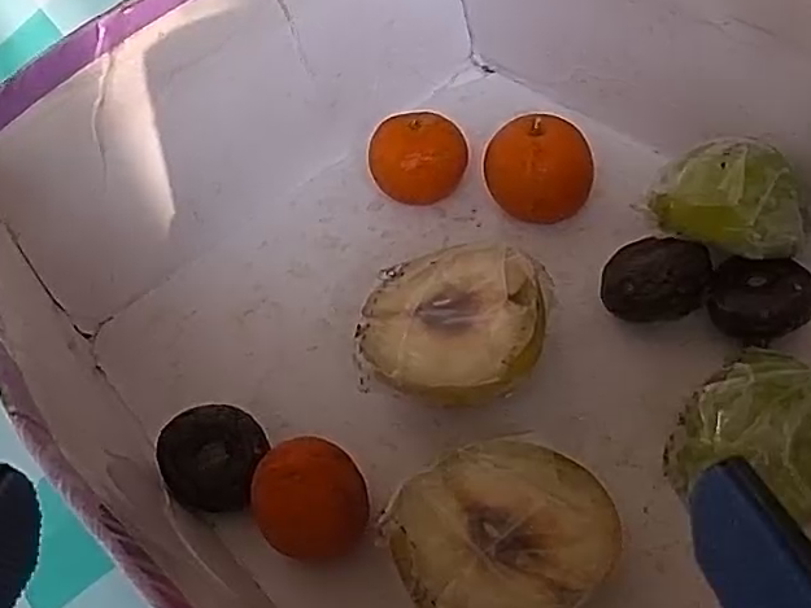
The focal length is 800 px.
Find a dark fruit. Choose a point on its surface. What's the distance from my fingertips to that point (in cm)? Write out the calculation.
Where the fingertips would meet: at (365, 454), depth ≈ 13.1 cm
Dark fruit: at (655, 280), depth ≈ 25.2 cm
Forward = object depth − fingertip depth = 25.2 − 13.1 = 12.1 cm
Right of the fingertips ≈ 9.5 cm
Down from the fingertips ≈ -2.3 cm
Distance = √(forward² + right² + down²) = √(12.1² + 9.5² + (-2.3)²) = 15.6 cm
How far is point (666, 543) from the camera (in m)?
0.217
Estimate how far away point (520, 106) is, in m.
0.372
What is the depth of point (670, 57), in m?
0.298
